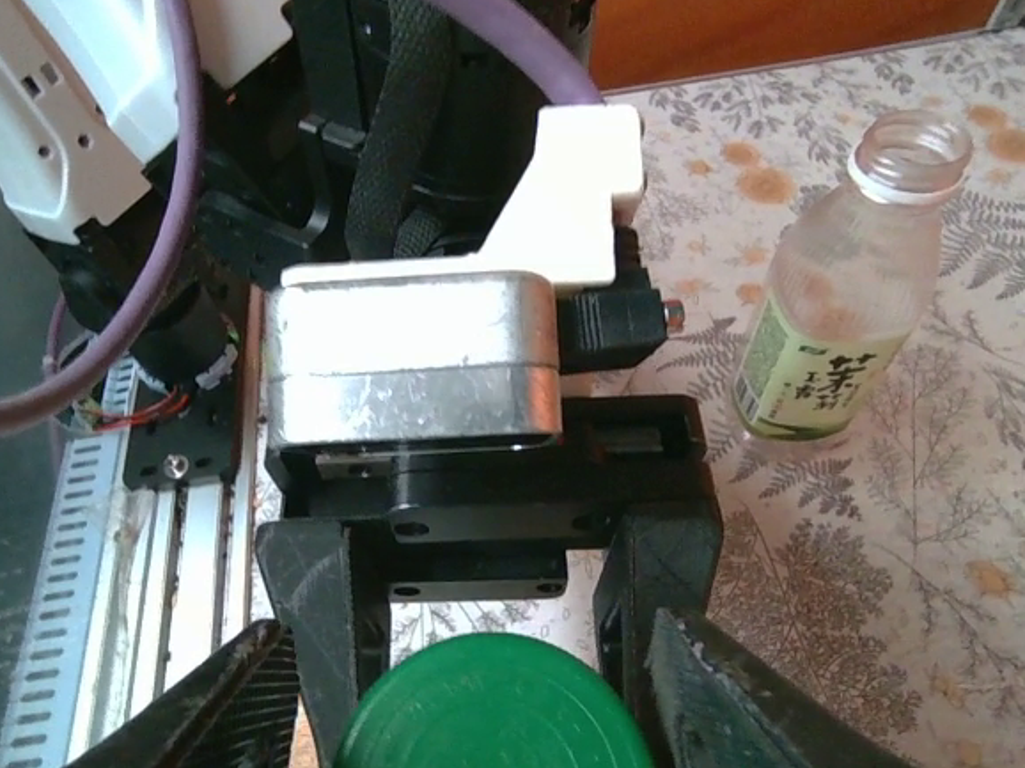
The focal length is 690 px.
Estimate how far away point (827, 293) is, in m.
0.295
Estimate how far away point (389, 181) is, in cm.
16.6
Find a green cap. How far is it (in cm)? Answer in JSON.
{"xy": [490, 733], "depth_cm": 7.8}
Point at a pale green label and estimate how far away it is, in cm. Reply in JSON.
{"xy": [802, 384], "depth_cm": 33.6}
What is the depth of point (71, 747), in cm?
35.0
